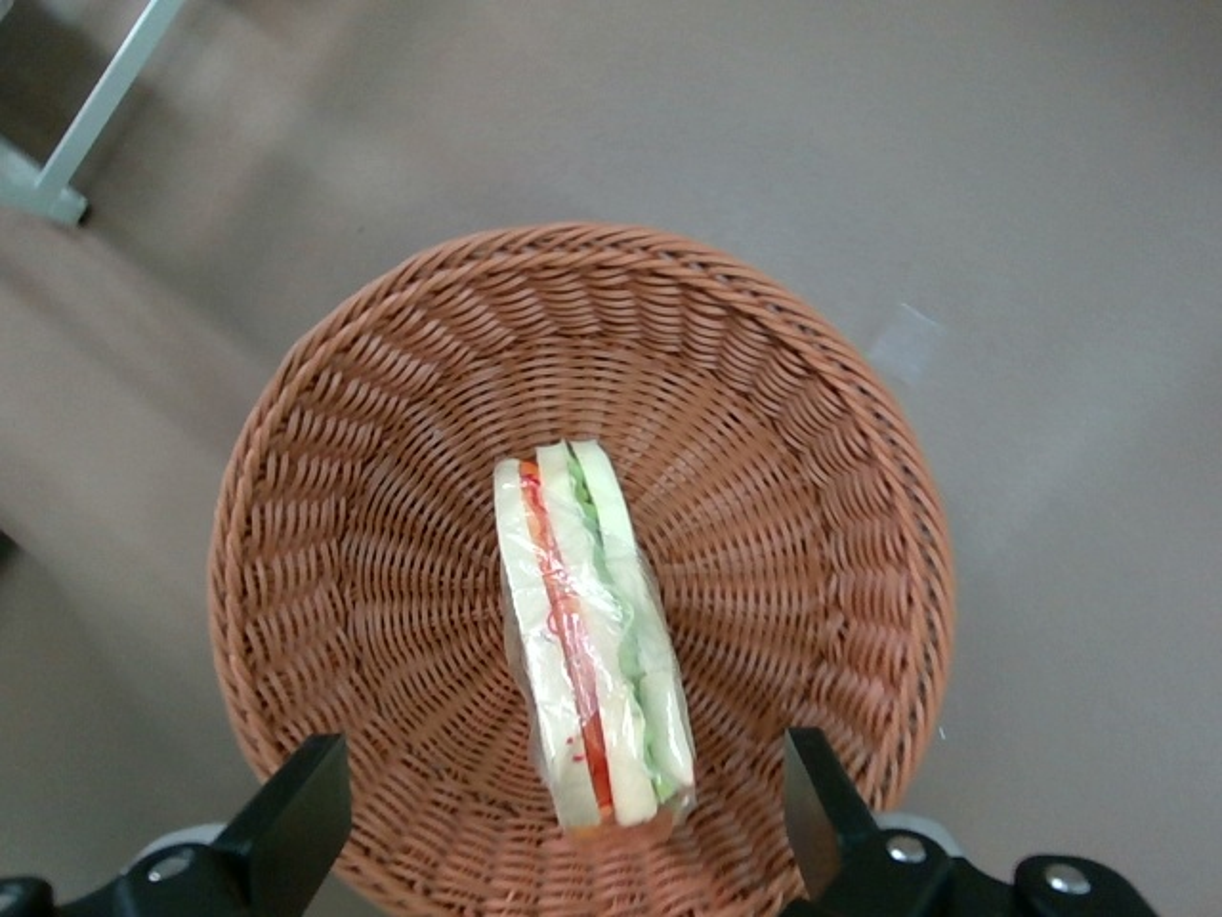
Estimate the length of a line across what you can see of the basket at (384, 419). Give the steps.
Real size ≈ 29.2 cm
Opposite edges: (209, 571), (951, 571)
Size in the image = 951 − 209 = 742 px
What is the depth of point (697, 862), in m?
0.309
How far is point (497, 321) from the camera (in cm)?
31.3
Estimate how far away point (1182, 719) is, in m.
0.328
